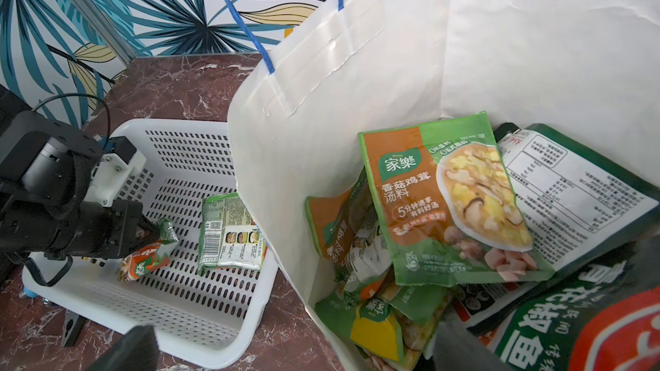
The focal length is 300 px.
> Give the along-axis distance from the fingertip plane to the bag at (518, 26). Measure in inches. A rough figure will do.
8 inches.
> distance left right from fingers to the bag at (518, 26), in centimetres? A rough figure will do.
Right by 18 centimetres.
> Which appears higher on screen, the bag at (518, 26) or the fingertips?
The bag at (518, 26).
